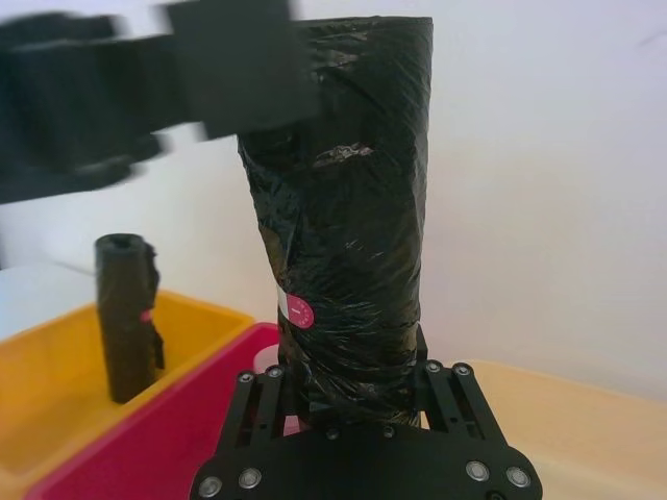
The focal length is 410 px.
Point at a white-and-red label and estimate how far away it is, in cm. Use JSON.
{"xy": [298, 308], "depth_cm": 12.1}
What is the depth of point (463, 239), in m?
0.399
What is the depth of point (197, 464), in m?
0.332
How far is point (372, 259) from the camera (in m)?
0.110
